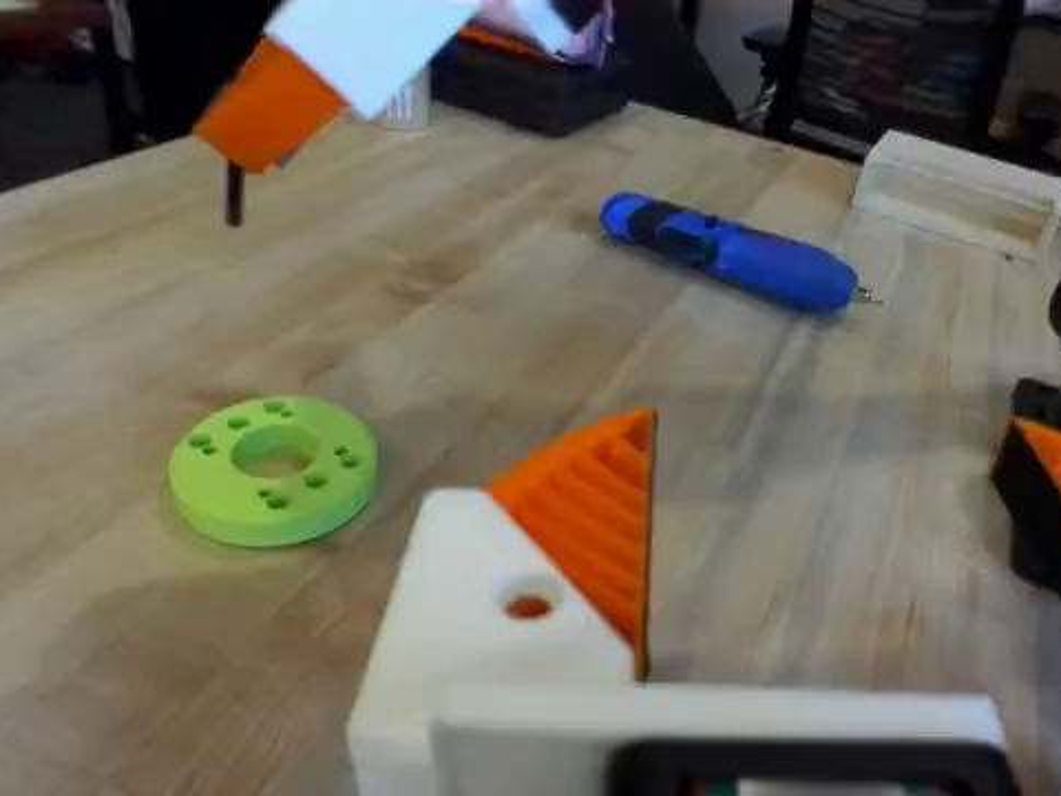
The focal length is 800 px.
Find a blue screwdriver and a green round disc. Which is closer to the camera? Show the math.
Blue screwdriver: at (759, 262), depth ≈ 59.0 cm
Green round disc: at (272, 463), depth ≈ 38.7 cm
Compare the depths: 38.7 < 59.0
Closer: green round disc
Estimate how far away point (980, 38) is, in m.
1.599
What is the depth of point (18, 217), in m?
0.546
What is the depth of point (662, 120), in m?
0.935
